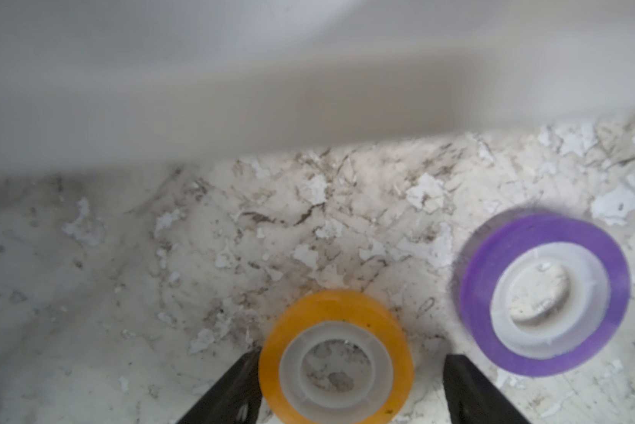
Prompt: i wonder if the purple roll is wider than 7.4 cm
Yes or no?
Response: No.

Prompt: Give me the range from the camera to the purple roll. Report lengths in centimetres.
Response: 8.1 cm.

